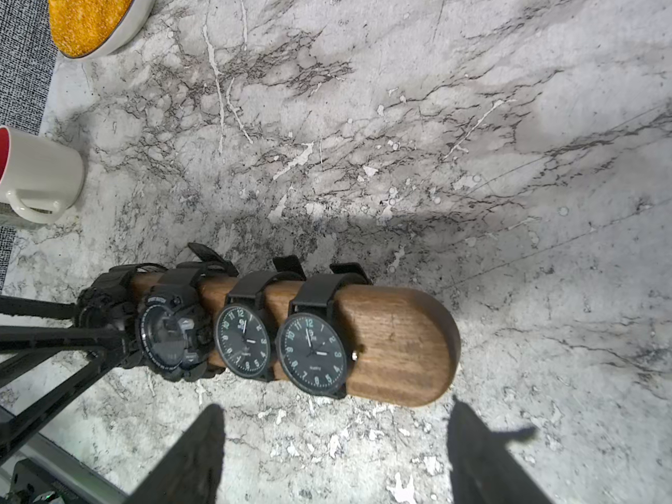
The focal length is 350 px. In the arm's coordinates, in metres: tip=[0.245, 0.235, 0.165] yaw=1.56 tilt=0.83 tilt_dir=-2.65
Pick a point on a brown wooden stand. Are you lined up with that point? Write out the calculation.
Brown wooden stand: pixel (403, 333)
Where the gripper would land if lowered vertically: (411, 385)
Error right in the image ≈ -0.002 m
Error up in the image ≈ 0.021 m
Image right, in the arm's axes = (cos(yaw), sin(yaw)) = (cos(1.56), sin(1.56)) = (0.011, 1.000)
Image up, in the arm's axes = (-sin(yaw), cos(yaw)) = (-1.000, 0.011)
Move = error right × image right + error up × image up = -0.002 × (0.011, 1.000) + 0.021 × (-1.000, 0.011) = (-0.021, -0.002) m
Target = tip + move = (0.245, 0.235) + (-0.021, -0.002) = (0.224, 0.233) m
Distance to move = √((-0.021)² + (-0.002)²) = 0.021 m
Lined up (within 0.02 m)? 0.021 ≥ 0.02, so no
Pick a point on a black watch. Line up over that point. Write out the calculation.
Black watch: pixel (244, 322)
Where the gripper would land if lowered vertically: (411, 385)
Error right in the image ≈ -0.090 m
Error up in the image ≈ 0.025 m
Image right, in the arm's axes = (cos(yaw), sin(yaw)) = (cos(1.56), sin(1.56)) = (0.011, 1.000)
Image up, in the arm's axes = (-sin(yaw), cos(yaw)) = (-1.000, 0.011)
Move = error right × image right + error up × image up = -0.090 × (0.011, 1.000) + 0.025 × (-1.000, 0.011) = (-0.026, -0.090) m
Target = tip + move = (0.245, 0.235) + (-0.026, -0.090) = (0.219, 0.145) m
Distance to move = √((-0.026)² + (-0.090)²) = 0.094 m
Lined up to begin with (within 0.02 m)? 0.094 ≥ 0.02, so no
